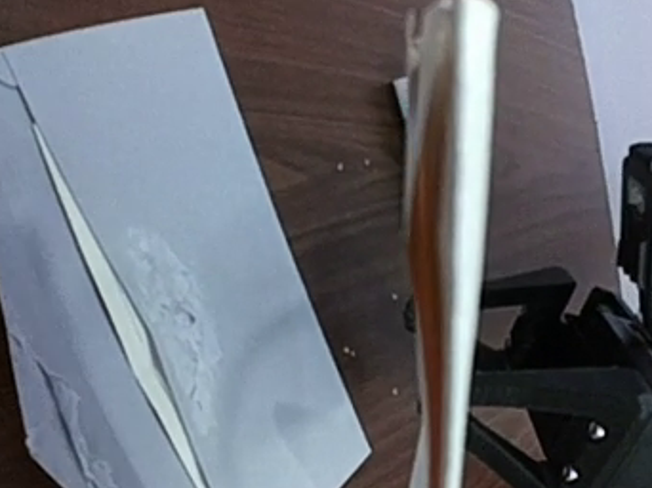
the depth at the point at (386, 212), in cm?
~34.2 cm.
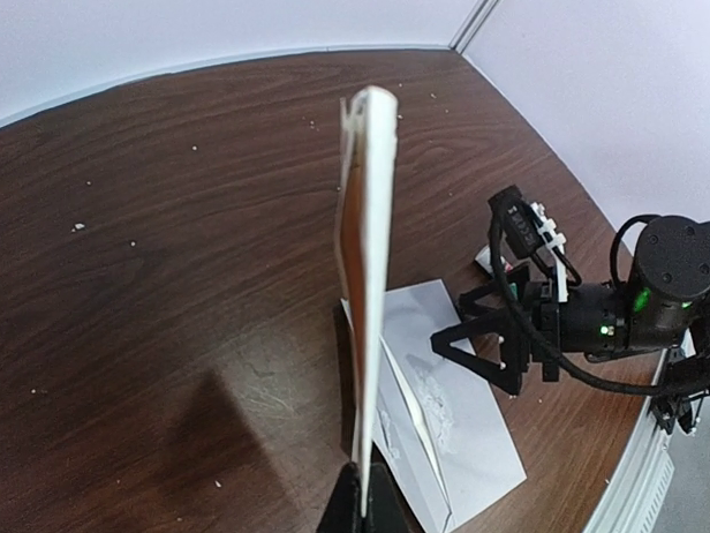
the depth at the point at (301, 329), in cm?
~31.0 cm.
